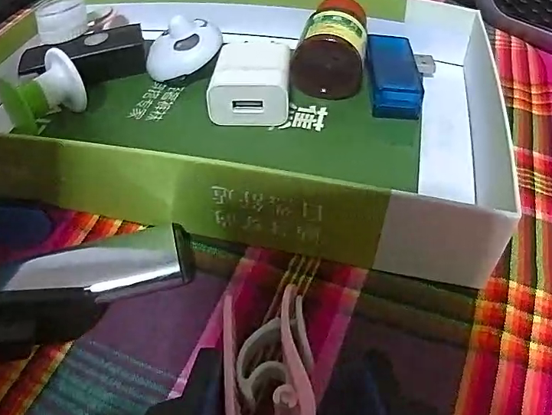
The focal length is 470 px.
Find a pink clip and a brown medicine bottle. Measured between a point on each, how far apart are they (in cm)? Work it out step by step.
Pink clip: pixel (293, 396), depth ≈ 11.7 cm
Brown medicine bottle: pixel (328, 60), depth ≈ 18.8 cm
Difference in the image plane ≈ 11.7 cm
Depth difference = 18.8 - 11.7 = 7.1 cm
Total distance = sqrt(difference in the image plane^2 + depth difference^2) = sqrt(11.7^2 + 7.1^2) = 13.7 cm
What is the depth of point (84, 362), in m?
0.13
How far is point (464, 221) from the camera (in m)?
0.12
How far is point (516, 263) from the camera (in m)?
0.15
